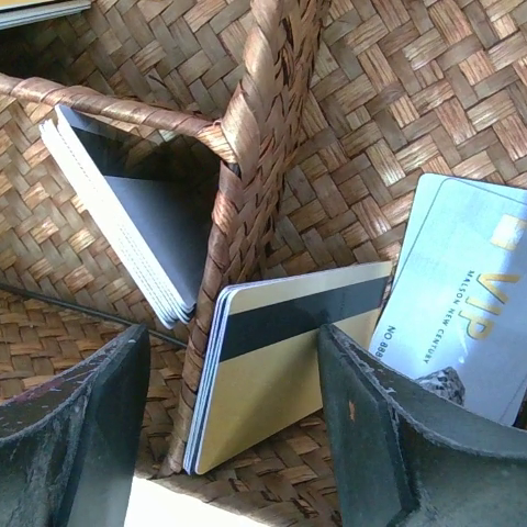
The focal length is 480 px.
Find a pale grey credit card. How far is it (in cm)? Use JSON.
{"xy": [500, 260], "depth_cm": 15.9}
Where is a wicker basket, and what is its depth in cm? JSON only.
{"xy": [496, 92], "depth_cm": 15.2}
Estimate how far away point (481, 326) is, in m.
0.17
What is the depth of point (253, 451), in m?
0.14
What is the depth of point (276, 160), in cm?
13.2
